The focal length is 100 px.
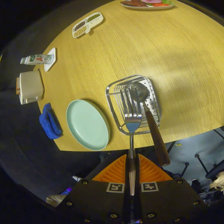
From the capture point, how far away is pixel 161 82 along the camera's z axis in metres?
0.21

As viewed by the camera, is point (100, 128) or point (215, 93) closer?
point (215, 93)

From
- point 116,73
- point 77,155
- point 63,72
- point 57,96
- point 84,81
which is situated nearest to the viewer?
point 116,73

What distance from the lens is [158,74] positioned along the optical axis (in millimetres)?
205

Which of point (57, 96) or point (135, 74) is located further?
point (57, 96)

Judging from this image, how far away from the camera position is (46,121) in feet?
1.43

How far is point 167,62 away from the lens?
18.5 centimetres

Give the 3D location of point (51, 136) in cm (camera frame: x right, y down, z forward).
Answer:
(-35.7, 15.3, 49.3)

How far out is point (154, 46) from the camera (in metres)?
0.18

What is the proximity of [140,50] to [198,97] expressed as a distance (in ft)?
0.64

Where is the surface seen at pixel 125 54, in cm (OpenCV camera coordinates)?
(2.7, -17.5, 22.8)

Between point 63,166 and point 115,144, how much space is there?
82.6 centimetres

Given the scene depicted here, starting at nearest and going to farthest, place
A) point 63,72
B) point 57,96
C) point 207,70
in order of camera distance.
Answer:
point 207,70 → point 63,72 → point 57,96

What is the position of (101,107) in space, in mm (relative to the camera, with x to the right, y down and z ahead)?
(-31, -16, 310)

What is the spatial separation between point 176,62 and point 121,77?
0.480 ft

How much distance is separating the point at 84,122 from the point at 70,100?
114 mm

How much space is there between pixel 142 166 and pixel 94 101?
0.26m

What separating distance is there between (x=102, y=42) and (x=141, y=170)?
1.194 ft

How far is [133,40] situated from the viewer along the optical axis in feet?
0.67

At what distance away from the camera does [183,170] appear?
80.5 cm

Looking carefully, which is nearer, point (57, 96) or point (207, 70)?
point (207, 70)

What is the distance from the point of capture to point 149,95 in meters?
0.22

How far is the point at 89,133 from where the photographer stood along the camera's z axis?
369mm
